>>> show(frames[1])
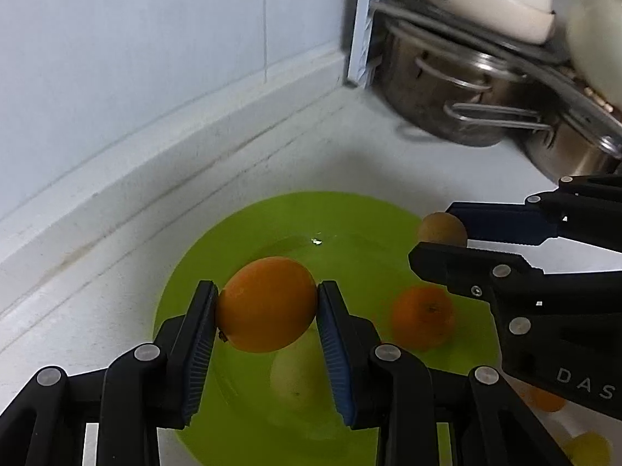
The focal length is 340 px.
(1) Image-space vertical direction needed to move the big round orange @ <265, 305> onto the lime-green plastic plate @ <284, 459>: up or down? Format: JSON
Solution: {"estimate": "down"}
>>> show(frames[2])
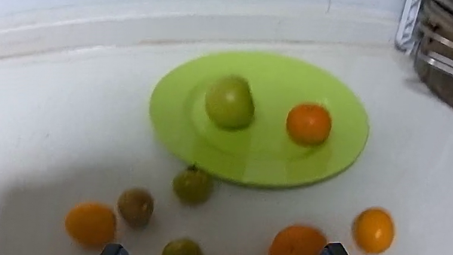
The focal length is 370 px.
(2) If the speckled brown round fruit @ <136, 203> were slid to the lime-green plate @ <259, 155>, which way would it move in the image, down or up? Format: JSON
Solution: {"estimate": "up"}
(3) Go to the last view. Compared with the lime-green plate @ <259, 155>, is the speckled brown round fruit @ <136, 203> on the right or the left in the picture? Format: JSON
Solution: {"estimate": "left"}
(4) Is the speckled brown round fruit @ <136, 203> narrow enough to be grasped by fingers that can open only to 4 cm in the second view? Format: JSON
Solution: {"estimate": true}
